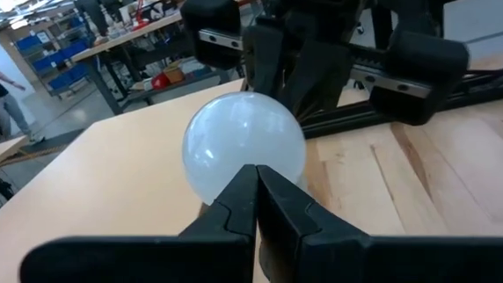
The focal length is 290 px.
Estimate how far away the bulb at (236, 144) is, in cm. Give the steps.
Real size ≈ 5.8 cm
Edges: (183, 157), (301, 130)
Size in the image = sqrt((301 - 183)^2 + (157 - 130)^2) = 121 px
Depth = focal length * real size / size in the image = 290 * 5.8 / 121 = 13.9 cm
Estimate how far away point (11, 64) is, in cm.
466.3
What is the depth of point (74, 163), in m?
0.951
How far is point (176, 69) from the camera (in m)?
2.552
